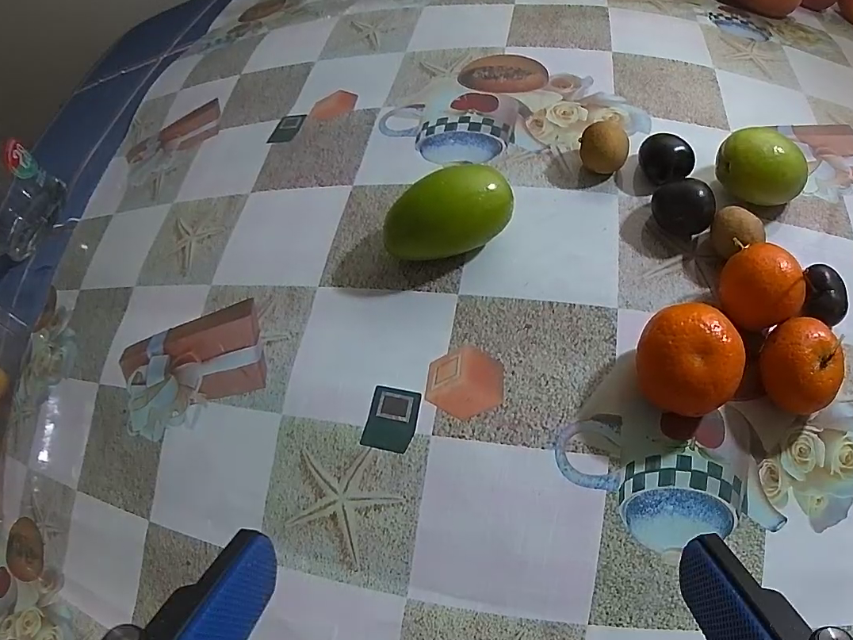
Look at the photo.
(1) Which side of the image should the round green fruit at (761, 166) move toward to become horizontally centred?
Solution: left
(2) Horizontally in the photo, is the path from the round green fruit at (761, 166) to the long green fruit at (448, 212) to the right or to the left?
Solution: left
